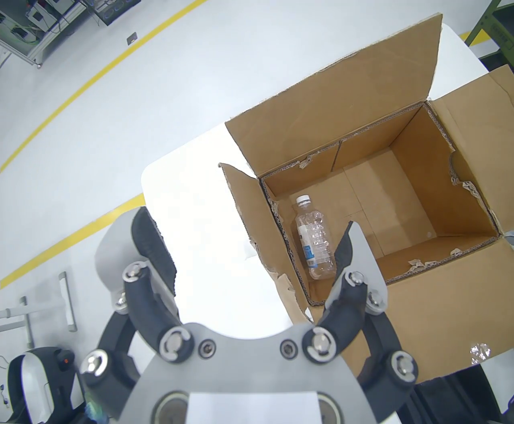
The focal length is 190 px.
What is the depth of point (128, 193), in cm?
140.9
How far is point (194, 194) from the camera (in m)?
0.56
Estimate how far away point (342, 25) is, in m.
1.14
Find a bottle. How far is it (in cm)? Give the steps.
Pixel: (313, 231)
Edge pixels: (304, 195), (324, 278)
Size in pixels = sqrt((324 - 304)**2 + (278 - 195)**2) = 85 px
Real size ~ 18.3 cm
Depth = focal length * real size / size in pixels = 190 * 18.3 / 85 = 40.9 cm
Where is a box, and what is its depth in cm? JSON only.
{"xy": [355, 137], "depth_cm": 34.1}
